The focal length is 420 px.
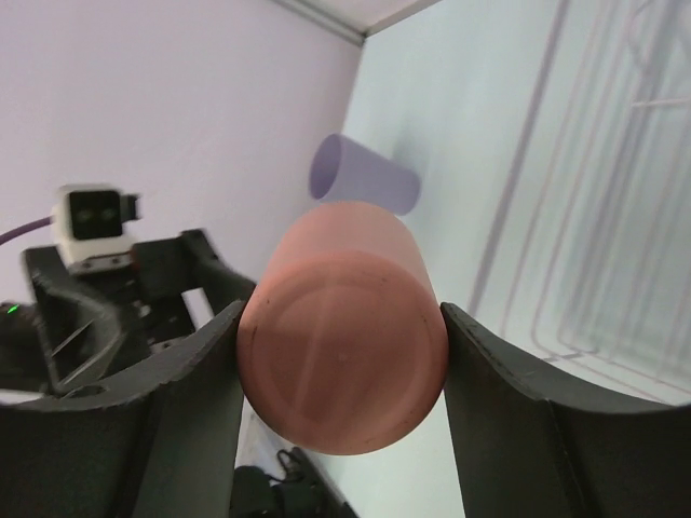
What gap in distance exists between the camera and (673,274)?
0.959 feet

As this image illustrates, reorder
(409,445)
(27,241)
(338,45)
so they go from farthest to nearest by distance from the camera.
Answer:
(338,45)
(27,241)
(409,445)

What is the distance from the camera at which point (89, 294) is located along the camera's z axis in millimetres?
258

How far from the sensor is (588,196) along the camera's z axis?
35.4 cm

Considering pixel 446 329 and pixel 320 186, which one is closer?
pixel 446 329

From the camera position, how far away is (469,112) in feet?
1.63

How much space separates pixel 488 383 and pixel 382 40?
0.74 m

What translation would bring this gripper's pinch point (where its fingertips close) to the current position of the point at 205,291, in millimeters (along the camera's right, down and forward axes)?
(-117, 8, 195)

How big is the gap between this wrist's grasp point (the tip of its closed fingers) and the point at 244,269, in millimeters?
687

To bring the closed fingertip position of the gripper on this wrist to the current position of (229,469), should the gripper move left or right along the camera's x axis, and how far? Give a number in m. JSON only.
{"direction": "left", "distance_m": 0.032}

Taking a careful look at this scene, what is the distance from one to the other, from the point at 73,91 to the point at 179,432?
28.53 inches

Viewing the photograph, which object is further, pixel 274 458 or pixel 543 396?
pixel 274 458

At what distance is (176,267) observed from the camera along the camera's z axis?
0.35 metres

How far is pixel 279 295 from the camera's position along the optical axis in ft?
0.37

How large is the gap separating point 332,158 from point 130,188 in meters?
0.37

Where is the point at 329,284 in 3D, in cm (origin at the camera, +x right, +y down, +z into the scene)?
(-0.5, 0.6, 11.2)

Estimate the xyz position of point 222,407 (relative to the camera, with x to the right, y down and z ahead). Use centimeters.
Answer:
(-3.3, 3.7, 10.8)

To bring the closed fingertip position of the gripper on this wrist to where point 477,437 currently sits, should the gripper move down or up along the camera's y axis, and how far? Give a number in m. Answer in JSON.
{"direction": "down", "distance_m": 0.024}

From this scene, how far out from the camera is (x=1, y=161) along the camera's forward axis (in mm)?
602

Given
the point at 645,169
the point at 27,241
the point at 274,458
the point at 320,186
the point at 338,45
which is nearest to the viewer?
the point at 645,169

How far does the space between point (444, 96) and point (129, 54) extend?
491mm

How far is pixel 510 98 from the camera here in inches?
17.62

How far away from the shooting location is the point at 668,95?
0.32 meters

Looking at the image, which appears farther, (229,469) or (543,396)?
(229,469)

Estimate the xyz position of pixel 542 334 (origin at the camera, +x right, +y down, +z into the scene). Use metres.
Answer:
(0.168, 0.064, 0.368)

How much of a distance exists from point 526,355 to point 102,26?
0.77 meters

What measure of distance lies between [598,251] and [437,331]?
28.7cm
